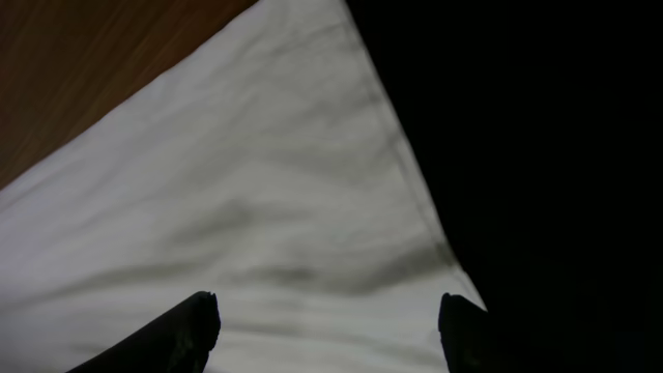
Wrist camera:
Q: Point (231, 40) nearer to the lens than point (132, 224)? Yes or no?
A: Yes
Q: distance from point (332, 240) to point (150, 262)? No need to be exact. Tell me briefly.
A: 158 mm
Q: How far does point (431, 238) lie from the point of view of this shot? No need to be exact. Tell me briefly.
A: Close to 248 mm.
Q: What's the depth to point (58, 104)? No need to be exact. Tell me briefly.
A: Close to 256 mm.
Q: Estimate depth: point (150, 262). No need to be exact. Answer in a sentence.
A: I'd say 284 mm.
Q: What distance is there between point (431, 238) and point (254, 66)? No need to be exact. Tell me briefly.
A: roughly 177 mm
